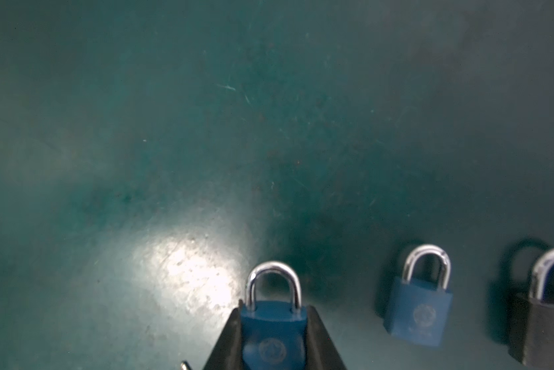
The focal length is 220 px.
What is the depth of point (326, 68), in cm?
10.6
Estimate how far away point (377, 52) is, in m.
0.10
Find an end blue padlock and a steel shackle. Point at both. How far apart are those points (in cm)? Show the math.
End blue padlock: at (418, 309), depth ≈ 10.1 cm
Steel shackle: at (425, 249), depth ≈ 10.4 cm
Difference across the image ≈ 2.5 cm
Depth difference = 10.4 − 10.1 = 0.3 cm
Distance = √(difference across the image² + depth difference²) = √(2.5² + 0.3²) = 2.5 cm
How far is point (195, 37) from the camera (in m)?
0.11
